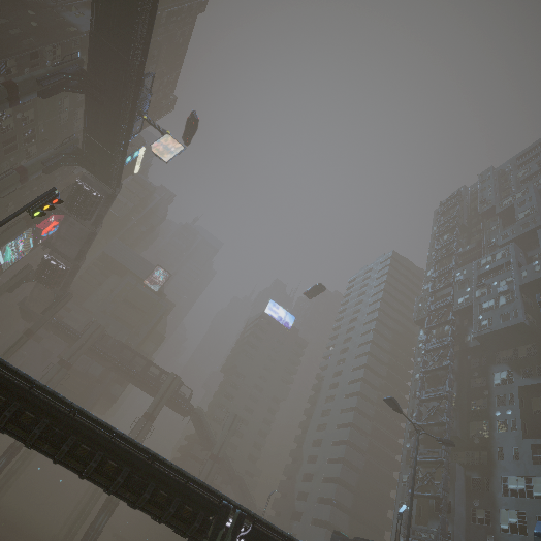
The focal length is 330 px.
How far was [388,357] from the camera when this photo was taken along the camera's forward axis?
222 ft

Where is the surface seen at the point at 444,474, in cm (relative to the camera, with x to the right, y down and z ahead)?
(1826, 2157, 3450)

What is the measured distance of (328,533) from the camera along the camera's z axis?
45613 mm

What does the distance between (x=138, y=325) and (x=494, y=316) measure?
2669 inches

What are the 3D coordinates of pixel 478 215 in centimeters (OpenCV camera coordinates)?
(4011, -1046, 6523)

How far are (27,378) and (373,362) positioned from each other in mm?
61143

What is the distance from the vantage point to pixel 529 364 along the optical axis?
37.8m

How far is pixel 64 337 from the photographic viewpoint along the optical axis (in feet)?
192

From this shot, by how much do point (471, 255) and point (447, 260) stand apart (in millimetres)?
8625

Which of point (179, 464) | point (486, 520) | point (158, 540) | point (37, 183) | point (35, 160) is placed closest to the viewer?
point (486, 520)

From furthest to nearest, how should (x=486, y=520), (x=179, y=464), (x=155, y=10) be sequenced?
(x=179, y=464), (x=486, y=520), (x=155, y=10)

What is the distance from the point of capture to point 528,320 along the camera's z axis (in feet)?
128

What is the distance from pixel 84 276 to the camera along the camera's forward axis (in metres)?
78.5

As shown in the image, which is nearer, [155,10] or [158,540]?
[155,10]

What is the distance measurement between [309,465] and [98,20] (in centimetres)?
6737

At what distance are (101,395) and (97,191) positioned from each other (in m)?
44.8

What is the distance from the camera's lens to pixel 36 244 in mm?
61525

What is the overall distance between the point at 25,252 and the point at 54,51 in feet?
123

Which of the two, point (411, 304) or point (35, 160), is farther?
point (411, 304)

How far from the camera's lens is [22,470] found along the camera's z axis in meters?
62.2

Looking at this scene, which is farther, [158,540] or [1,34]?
[158,540]

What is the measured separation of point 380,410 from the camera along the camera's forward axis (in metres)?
61.9

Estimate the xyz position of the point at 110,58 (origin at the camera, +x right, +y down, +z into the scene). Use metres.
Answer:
(-15.14, -19.97, 31.61)
